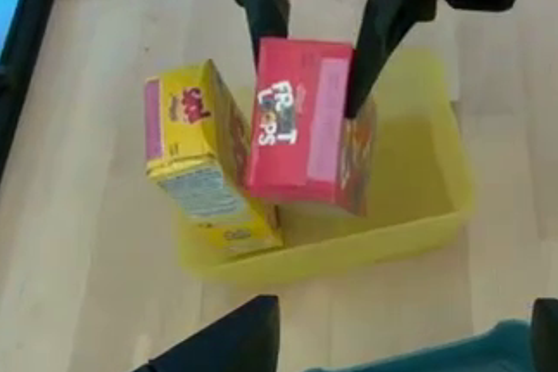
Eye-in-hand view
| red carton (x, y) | column 304, row 125 |
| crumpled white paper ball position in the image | not visible |
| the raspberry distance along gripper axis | no raspberry visible |
